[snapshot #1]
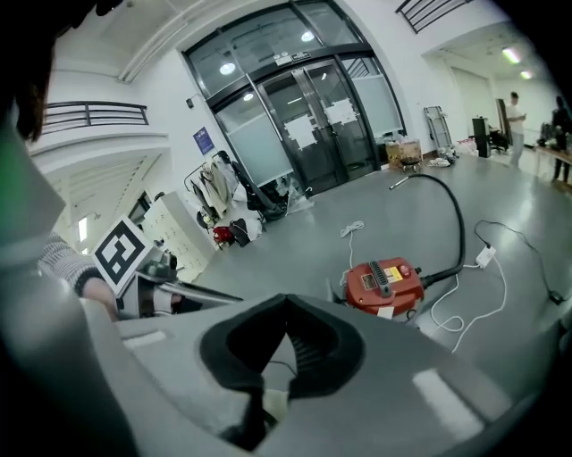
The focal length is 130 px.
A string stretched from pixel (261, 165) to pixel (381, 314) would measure 275 centimetres.
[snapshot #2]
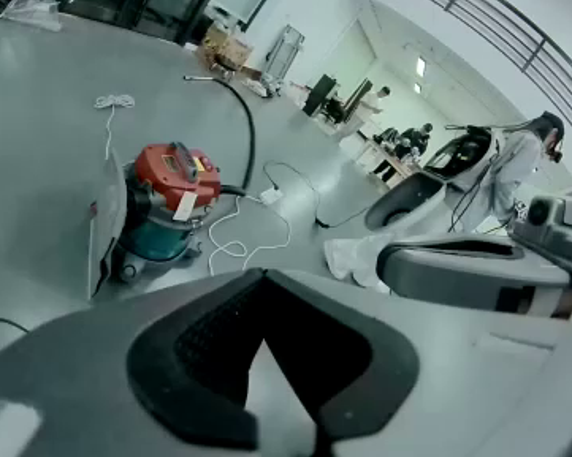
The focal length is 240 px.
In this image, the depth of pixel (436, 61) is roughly 380 centimetres.
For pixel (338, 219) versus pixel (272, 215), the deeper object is pixel (338, 219).
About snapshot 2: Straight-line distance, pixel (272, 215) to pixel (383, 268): 140 centimetres.
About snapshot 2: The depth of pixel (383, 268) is 14 centimetres.
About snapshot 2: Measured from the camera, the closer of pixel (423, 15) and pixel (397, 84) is pixel (423, 15).
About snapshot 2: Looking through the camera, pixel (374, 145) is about 382 centimetres away.
